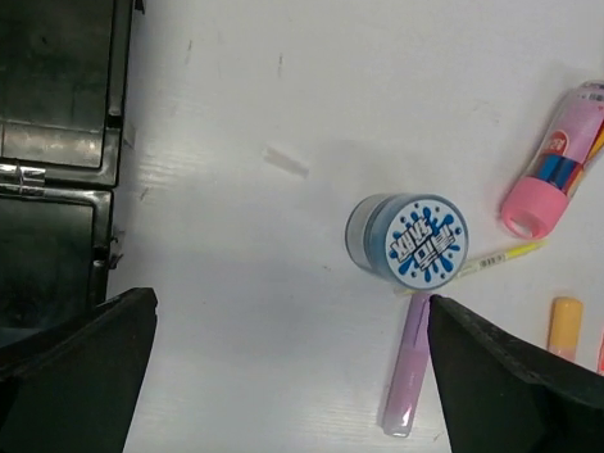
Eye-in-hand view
Estimate depth: the spot at column 550, row 26. (in m)
=> 0.422 meters
Depth estimate for the spot at column 78, row 59, please. (in m)
=> 0.335 meters
how far is the spot at column 444, row 354 from the spot at column 550, row 26 in real life
(in m)
=> 0.395 meters
Could you figure out which of the spot at column 444, row 354 and the spot at column 185, row 371 is farther away?
=> The spot at column 185, row 371
